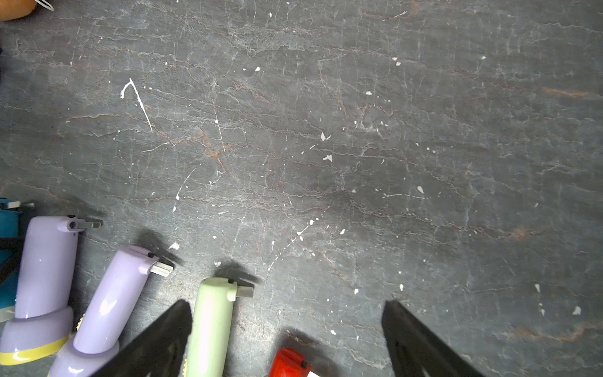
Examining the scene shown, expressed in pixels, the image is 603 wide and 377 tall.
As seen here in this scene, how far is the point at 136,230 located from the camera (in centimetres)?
23.5

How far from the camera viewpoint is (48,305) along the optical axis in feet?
0.669

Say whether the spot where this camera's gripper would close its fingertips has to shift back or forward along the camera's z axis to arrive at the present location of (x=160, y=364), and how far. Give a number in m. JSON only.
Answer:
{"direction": "back", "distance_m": 0.022}

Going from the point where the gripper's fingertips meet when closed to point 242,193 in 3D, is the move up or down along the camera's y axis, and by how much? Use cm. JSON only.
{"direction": "up", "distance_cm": 4.6}

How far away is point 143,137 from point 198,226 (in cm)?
11.6

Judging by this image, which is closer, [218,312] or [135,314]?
[218,312]

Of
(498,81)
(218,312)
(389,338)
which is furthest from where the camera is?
(498,81)

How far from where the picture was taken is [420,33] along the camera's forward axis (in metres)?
0.260

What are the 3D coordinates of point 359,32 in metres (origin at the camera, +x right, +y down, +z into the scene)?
(0.085, -0.180, 0.259)

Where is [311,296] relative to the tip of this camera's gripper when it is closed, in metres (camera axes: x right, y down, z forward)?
(0.022, 0.058, 0.134)

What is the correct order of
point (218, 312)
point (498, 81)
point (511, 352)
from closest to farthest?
point (218, 312)
point (511, 352)
point (498, 81)

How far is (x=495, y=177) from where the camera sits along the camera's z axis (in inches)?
9.60

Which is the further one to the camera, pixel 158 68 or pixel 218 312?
pixel 158 68

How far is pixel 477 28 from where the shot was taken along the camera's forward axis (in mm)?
261

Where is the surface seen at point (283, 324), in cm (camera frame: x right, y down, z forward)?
(-0.8, 13.5, 22.7)

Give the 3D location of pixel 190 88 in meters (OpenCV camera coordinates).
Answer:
(-0.118, -0.110, 0.250)

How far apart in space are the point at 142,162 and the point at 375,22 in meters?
0.321

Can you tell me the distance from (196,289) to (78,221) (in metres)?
0.141

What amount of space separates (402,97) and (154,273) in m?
0.340

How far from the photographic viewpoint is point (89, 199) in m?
0.237

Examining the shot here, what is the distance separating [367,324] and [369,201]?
0.405 feet

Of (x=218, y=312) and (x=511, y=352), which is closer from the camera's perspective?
(x=218, y=312)

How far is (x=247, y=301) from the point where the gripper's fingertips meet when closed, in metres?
0.155

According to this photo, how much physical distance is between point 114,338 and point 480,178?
0.419 meters

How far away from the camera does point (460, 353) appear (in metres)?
0.225

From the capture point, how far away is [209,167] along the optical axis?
0.242 m

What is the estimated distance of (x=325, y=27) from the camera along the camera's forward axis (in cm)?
26.0
